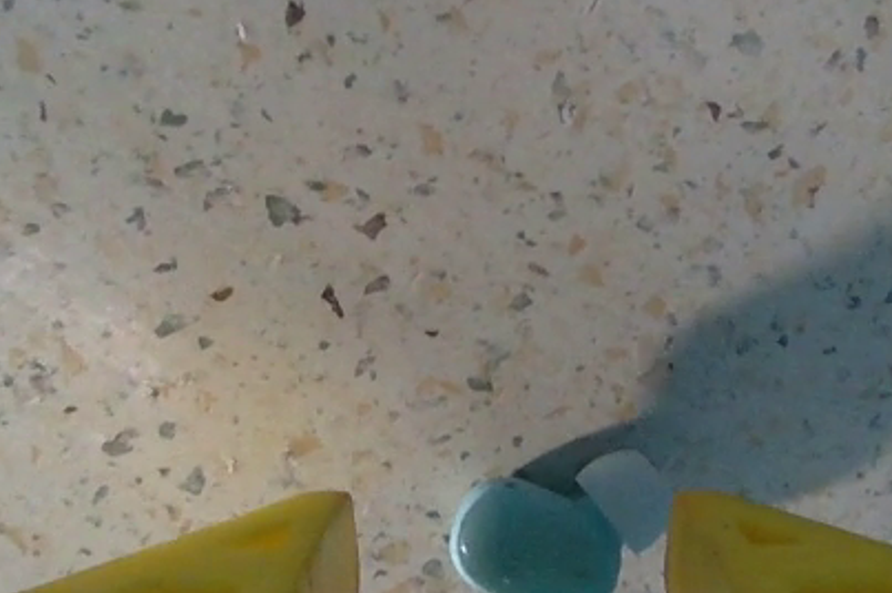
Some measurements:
Prompt: Operator question: how far should I jog the arm left/right and up/down to center on the pale blue earbud seen at 538,547 in inches?
Response: 0.1 right and 0.3 down

